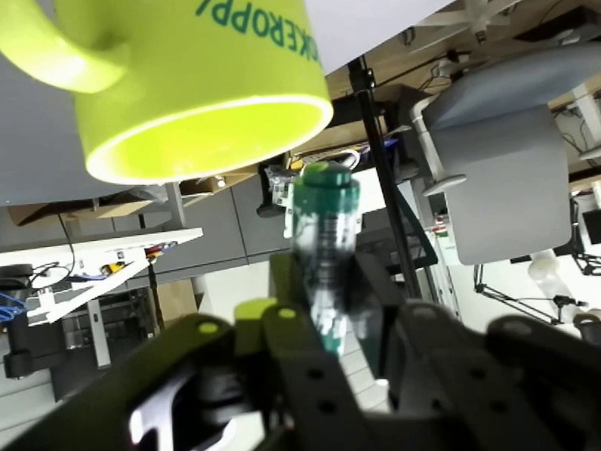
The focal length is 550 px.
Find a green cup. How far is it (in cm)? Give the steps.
Position in the image: (177, 44)
Opposite edges: (20, 68), (321, 68)
Apparent size = 321 − 20 = 301 px
True size ≈ 8.7 cm
Distance = focal length × true size ÷ apparent size = 550 × 8.7 ÷ 301 = 15.9 cm
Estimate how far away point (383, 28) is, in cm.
36.5
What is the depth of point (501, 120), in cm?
208.7
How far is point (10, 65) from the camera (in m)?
0.302
